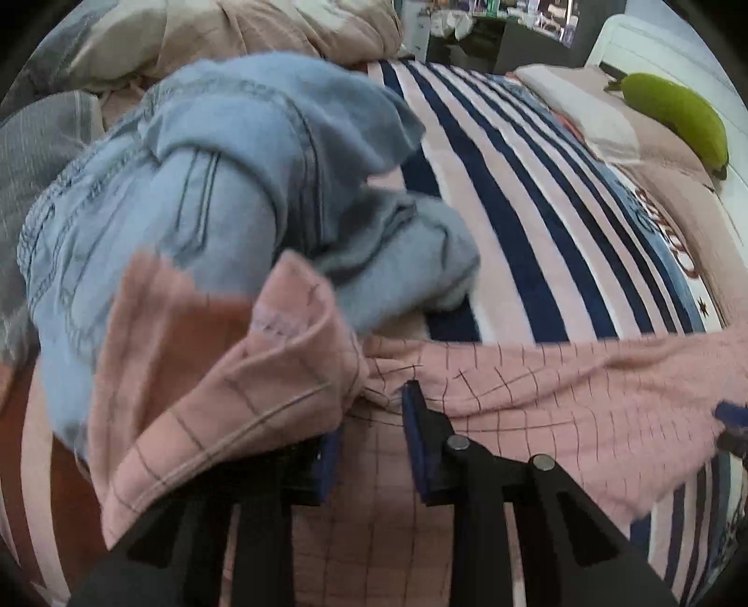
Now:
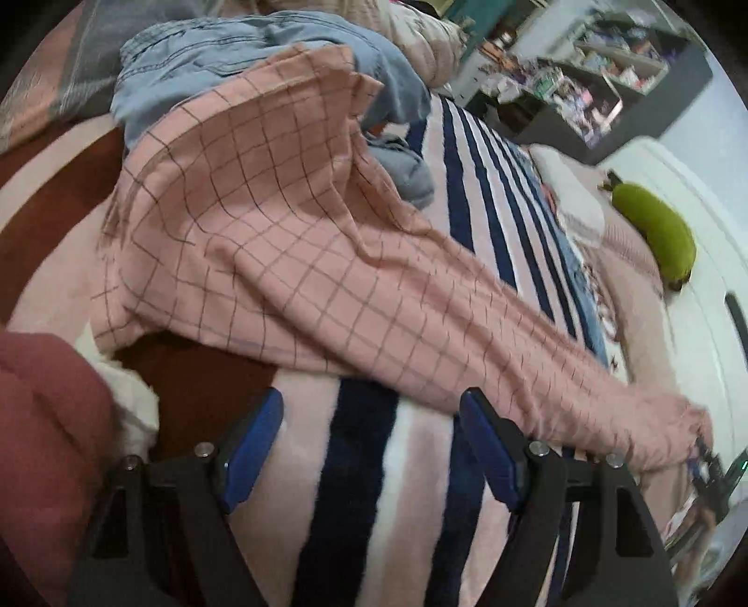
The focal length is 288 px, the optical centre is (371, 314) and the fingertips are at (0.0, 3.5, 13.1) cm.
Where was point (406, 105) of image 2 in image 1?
[384, 145]
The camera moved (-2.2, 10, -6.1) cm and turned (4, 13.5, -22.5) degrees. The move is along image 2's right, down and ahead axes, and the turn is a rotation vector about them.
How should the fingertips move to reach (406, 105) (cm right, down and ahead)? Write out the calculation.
Match in image 1: (384, 145)
Lens distortion: too large to triangulate
Depth ≈ 19.1 cm
Right of the camera ≈ 2.9 cm
Down from the camera ≈ -17.4 cm
From the fingertips = (right, down, depth) − fingertips = (2.9, -17.4, 19.1) − (0.0, 3.5, 13.1) = (2.9, -20.9, 6.0) cm
Would closing now pinch that exact spot? no
